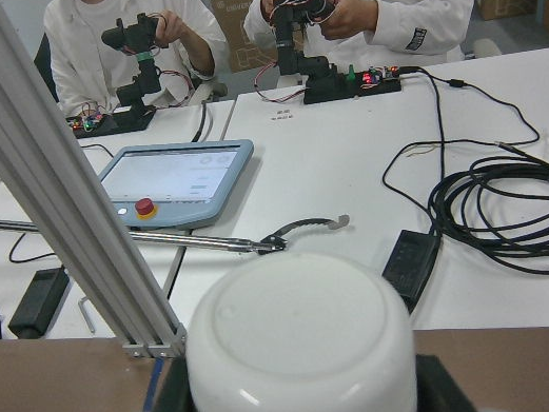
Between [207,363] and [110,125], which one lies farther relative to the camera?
[110,125]

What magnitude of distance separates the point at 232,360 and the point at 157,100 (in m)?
1.158

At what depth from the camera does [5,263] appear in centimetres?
83.8

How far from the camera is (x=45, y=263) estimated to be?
31.98 inches

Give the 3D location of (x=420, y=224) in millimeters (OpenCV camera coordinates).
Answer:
(207, 27, 696)

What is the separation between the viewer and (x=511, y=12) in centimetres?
267.0

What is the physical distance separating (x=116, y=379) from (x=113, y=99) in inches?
40.23

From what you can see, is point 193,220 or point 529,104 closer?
point 193,220

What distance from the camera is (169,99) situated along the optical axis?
1236 mm

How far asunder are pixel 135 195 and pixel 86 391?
39.7 cm

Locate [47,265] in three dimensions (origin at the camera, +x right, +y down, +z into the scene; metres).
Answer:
(-0.376, 0.098, 0.809)

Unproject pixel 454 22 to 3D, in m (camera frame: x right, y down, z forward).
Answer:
(0.453, -0.462, 1.237)

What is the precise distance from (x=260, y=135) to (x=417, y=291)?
0.489 m

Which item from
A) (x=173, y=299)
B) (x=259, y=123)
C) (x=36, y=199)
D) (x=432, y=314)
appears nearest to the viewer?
(x=36, y=199)

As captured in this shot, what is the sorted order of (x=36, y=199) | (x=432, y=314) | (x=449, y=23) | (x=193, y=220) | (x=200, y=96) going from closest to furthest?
(x=36, y=199) → (x=432, y=314) → (x=193, y=220) → (x=449, y=23) → (x=200, y=96)

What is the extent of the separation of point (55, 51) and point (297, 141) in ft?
2.934

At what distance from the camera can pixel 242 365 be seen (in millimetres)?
113

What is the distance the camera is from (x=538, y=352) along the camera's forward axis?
448mm

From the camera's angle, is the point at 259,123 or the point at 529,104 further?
the point at 259,123

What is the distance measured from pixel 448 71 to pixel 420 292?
22.30 inches

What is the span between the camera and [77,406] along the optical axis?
509 mm

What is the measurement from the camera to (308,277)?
0.446 feet

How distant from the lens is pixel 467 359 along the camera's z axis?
0.457 meters
